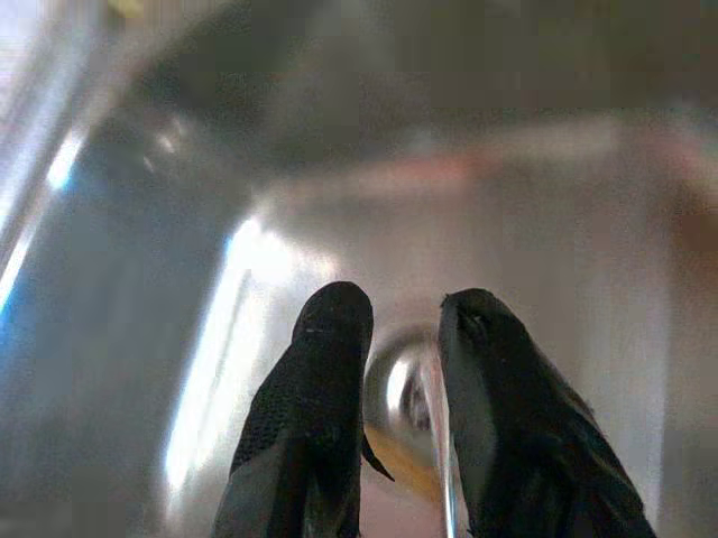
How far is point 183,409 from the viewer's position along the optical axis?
34.4cm

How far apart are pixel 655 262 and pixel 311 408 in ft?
0.803

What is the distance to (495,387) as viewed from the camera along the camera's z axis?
66mm

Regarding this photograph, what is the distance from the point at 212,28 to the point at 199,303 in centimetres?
20.0

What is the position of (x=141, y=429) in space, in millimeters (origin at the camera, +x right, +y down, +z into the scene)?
(-159, 116, 325)

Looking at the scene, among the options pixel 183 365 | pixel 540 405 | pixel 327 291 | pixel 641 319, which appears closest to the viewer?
pixel 540 405

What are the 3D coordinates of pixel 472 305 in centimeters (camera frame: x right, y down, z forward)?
(2.1, 0.7, 8.6)

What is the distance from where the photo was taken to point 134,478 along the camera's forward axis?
1.035 ft

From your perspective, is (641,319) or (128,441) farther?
(128,441)

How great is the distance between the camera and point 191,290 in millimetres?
352

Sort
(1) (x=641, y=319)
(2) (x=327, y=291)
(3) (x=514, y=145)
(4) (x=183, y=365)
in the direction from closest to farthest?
1. (2) (x=327, y=291)
2. (1) (x=641, y=319)
3. (3) (x=514, y=145)
4. (4) (x=183, y=365)

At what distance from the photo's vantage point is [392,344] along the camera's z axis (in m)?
0.293

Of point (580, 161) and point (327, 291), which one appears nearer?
point (327, 291)

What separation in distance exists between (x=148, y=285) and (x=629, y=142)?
0.326 metres

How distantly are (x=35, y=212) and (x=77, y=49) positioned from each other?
0.471ft

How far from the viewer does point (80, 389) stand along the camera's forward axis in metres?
0.296

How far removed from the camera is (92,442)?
30.1cm

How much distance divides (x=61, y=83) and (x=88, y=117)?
6.5cm

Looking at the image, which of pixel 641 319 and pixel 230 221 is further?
pixel 230 221

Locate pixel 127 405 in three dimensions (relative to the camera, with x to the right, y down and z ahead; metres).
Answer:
(-0.166, 0.096, 0.319)

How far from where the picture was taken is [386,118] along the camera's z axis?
27.3 cm

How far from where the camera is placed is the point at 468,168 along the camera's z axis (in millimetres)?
292

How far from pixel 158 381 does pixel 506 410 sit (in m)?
0.329
